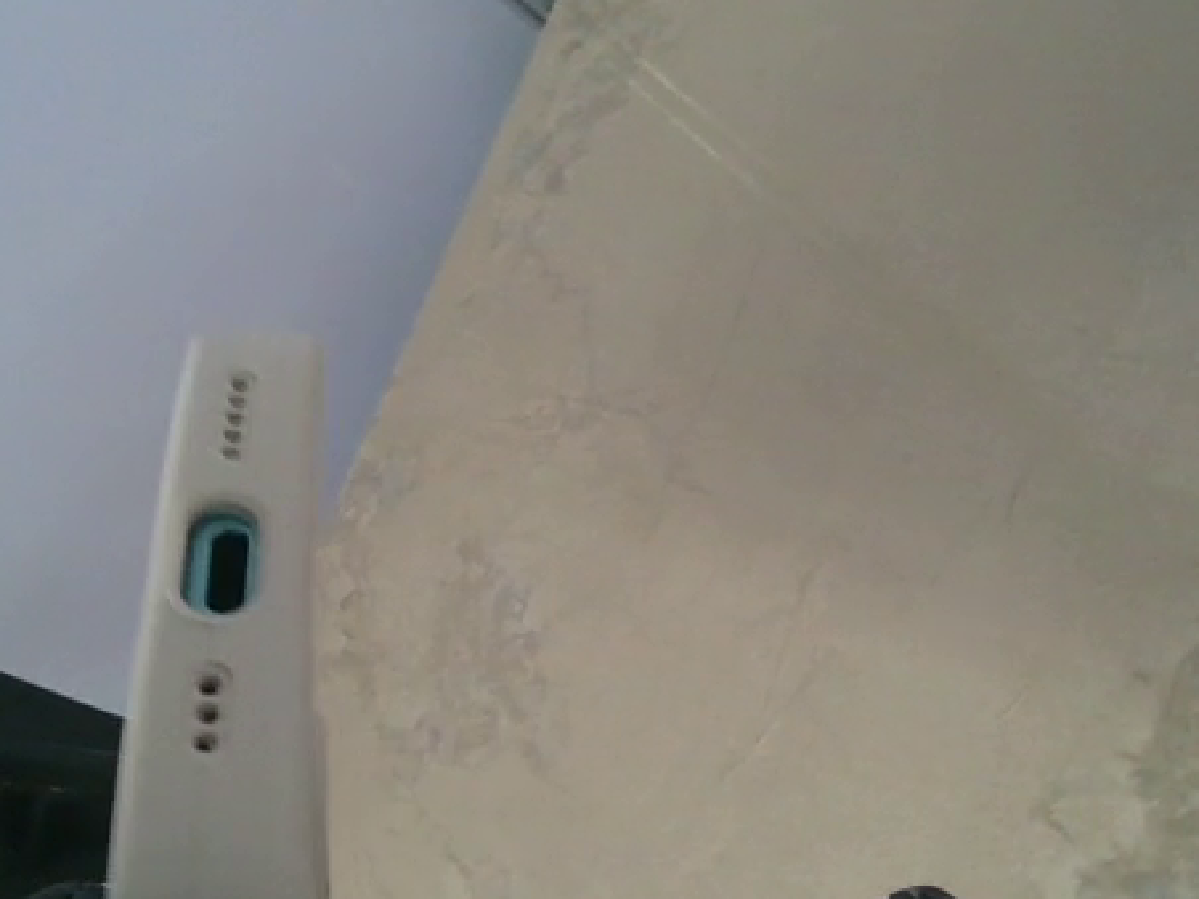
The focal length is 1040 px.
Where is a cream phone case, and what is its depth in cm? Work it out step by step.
Pixel: (218, 839)
Opposite edges: (118, 782), (324, 782)
Size in the image = 324 − 118 = 206 px
True size ≈ 1.5 cm
Depth = focal length × true size / size in the image = 1040 × 1.5 / 206 = 7.6 cm
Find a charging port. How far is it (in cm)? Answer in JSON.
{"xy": [218, 568], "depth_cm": 8.3}
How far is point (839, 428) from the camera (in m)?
0.38
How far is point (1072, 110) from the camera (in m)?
0.34
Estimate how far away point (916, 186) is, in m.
0.38
